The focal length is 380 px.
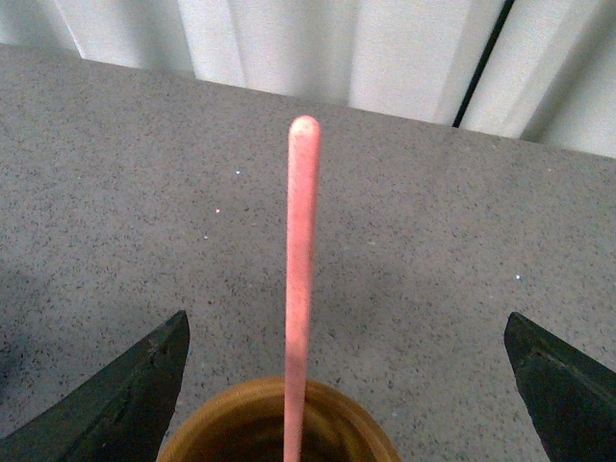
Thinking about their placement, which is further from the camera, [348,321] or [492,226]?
[492,226]

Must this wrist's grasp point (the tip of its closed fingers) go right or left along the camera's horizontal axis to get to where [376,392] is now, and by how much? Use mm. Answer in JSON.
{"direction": "right", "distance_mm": 36}

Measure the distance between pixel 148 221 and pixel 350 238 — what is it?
17.1 centimetres

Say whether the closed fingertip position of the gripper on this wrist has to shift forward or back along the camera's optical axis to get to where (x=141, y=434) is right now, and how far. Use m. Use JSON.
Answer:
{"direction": "back", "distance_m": 0.024}

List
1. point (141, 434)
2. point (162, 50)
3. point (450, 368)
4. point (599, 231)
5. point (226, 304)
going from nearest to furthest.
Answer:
point (141, 434), point (450, 368), point (226, 304), point (599, 231), point (162, 50)

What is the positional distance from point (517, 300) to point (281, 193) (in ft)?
0.689

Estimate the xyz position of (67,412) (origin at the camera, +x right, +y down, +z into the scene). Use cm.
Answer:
(-4.1, 3.0, 6.4)

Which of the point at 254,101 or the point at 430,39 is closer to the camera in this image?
the point at 430,39

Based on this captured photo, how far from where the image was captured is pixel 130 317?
0.891 ft

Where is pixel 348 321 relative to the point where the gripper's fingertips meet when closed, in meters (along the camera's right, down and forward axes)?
(0.021, 0.039, 0.173)

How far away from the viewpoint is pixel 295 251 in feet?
0.300

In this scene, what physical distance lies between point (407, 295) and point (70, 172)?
32.3 cm

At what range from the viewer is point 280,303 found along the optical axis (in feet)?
0.921

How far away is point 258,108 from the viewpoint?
42.1 centimetres

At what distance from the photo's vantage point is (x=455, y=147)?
1.280 ft

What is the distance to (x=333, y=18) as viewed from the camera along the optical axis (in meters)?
0.384

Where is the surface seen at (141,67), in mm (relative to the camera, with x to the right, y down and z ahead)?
(-209, -210, 474)

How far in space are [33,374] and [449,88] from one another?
422 millimetres

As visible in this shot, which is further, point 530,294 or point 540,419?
point 530,294

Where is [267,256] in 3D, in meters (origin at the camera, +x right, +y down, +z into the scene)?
(-0.033, 0.016, 0.305)

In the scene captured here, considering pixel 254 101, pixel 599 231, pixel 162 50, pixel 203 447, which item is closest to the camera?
pixel 203 447

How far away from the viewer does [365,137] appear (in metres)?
0.396

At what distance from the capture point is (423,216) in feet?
1.100

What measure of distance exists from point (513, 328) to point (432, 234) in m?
0.234

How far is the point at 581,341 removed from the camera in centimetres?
27.0

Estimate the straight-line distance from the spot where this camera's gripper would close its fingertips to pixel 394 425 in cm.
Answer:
16.8

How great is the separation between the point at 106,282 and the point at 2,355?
0.251ft
